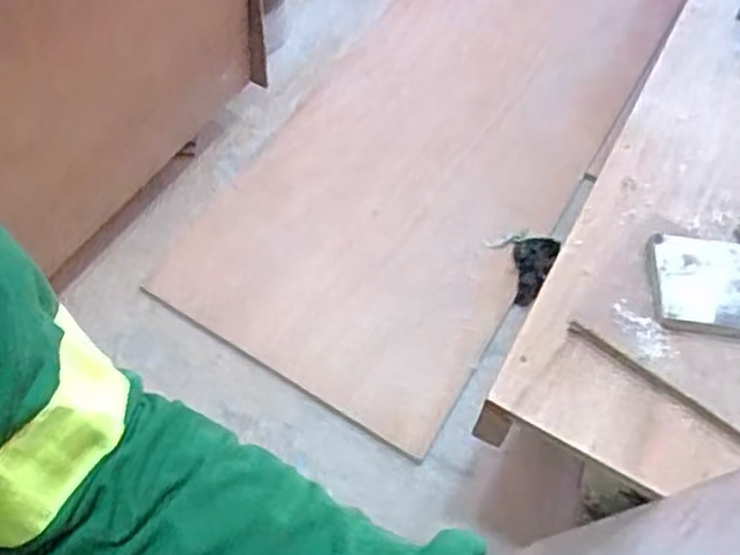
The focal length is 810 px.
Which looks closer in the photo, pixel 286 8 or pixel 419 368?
pixel 419 368

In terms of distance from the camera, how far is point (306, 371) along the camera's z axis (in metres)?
1.456

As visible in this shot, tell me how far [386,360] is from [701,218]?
2.060 feet

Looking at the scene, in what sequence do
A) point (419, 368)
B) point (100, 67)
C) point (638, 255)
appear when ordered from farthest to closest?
point (419, 368) > point (100, 67) > point (638, 255)

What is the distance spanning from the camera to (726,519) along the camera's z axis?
711 millimetres

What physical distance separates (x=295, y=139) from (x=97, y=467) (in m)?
1.494

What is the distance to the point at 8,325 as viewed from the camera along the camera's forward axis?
31.5 centimetres

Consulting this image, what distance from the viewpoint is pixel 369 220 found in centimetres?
165.9

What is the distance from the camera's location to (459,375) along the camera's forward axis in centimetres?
148.8

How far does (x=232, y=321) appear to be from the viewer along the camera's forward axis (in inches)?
59.67

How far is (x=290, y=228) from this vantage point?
165.2 centimetres

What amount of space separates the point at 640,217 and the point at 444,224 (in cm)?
65.9

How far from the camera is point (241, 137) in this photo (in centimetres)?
182.0

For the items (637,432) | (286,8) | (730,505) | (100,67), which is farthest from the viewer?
(286,8)

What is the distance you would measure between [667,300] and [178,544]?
73.8 centimetres

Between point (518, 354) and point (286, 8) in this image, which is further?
point (286, 8)

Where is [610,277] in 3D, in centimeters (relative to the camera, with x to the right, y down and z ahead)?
(27.6, -0.3, 97.5)

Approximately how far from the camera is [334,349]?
150.0 centimetres

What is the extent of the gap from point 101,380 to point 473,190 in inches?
56.10

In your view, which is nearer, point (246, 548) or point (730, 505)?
point (246, 548)

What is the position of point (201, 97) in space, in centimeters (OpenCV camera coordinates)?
(-31.9, -34.1, 148.8)

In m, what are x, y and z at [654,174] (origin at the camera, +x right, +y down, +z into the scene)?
(0.368, -0.138, 1.093)

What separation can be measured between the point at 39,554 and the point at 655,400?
71.6 cm
